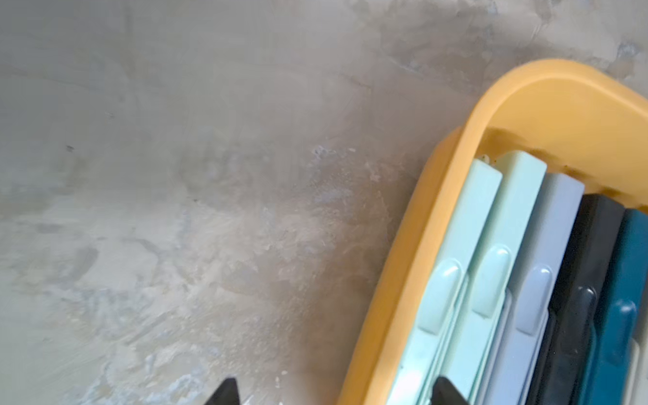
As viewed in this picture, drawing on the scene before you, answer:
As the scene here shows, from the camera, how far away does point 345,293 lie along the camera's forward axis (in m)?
0.186

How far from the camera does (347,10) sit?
0.638ft

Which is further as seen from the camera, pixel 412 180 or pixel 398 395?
pixel 412 180

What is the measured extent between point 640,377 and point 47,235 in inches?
12.47

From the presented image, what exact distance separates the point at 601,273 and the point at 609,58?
147 millimetres

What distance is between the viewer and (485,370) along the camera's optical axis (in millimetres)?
157

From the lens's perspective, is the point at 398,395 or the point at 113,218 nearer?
the point at 398,395

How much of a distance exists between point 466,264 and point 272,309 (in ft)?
0.342

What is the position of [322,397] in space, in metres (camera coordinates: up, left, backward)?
(-0.102, 0.000, -0.181)

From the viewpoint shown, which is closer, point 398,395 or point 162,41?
point 398,395

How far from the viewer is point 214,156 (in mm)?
182

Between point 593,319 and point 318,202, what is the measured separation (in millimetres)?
163

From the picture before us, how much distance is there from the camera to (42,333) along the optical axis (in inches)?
6.58

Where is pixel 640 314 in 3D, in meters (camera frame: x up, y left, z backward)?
(-0.059, -0.177, -0.171)

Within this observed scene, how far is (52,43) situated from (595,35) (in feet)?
1.080

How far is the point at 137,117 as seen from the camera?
178 mm

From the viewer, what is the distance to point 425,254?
12.2 centimetres

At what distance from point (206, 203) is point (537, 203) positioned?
0.574ft

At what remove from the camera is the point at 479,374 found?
155mm

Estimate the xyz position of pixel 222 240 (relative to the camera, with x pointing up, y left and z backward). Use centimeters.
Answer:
(-1.9, 5.4, -18.0)

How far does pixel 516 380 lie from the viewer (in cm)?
15.7
